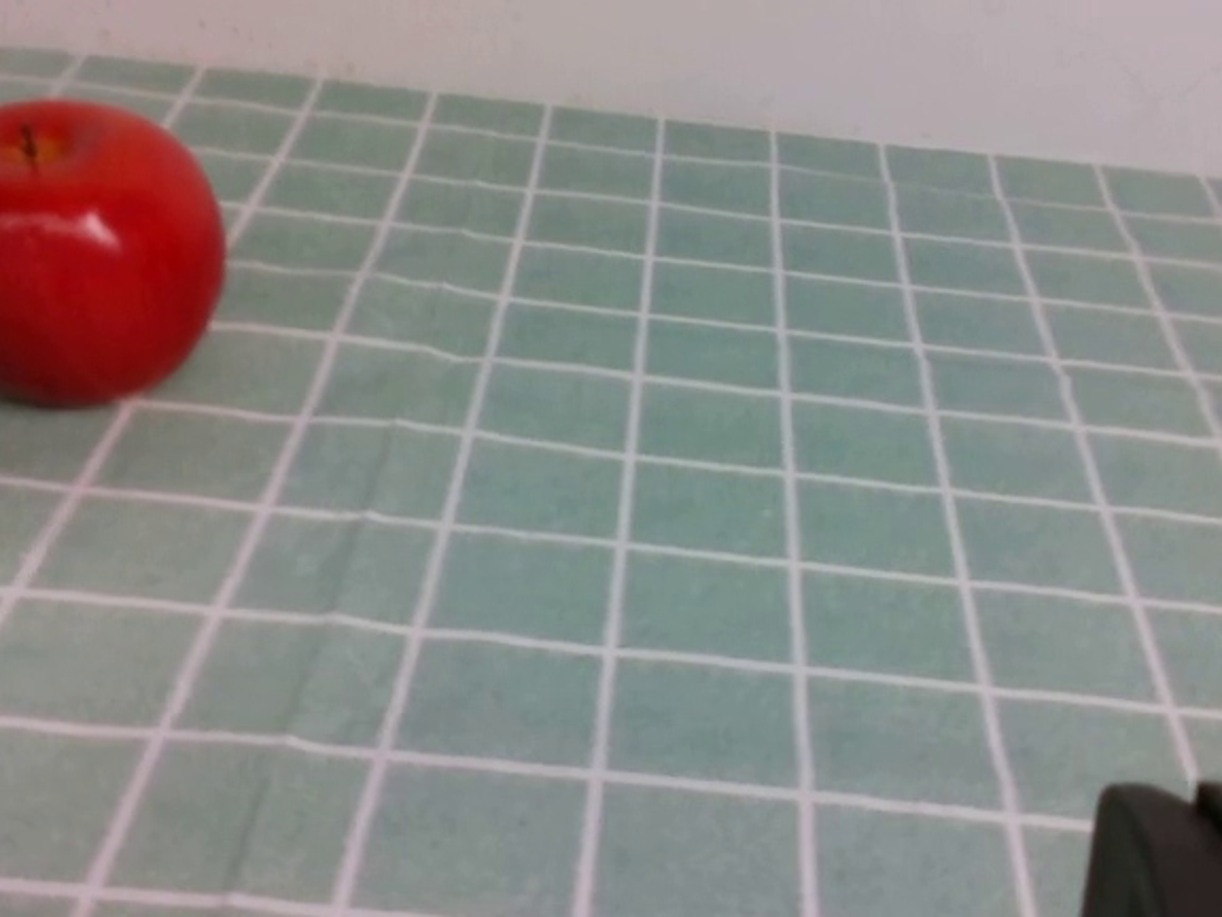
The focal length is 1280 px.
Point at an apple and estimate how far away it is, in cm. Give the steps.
Pixel: (94, 251)
Edge pixels: (113, 107), (113, 400)
Apparent span = 400 - 107 = 293 px
Physical span ≈ 8.0 cm
Distance from the camera = focal length * physical span / apparent span = 1280 * 8.0 / 293 = 34.9 cm
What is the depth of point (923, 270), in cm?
48.7
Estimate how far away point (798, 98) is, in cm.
55.2
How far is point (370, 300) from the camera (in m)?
0.42
